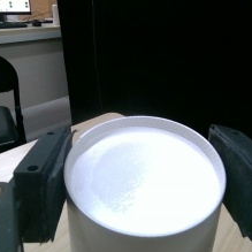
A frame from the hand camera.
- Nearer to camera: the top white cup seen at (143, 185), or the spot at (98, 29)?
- The top white cup seen at (143, 185).
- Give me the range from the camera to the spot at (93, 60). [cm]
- 148.6 cm.
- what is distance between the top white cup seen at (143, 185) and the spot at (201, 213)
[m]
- 0.020 m.
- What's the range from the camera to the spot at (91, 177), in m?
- 0.085 m.
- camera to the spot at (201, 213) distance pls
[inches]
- 3.0 in.
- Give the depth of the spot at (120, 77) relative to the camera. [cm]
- 143.2 cm.
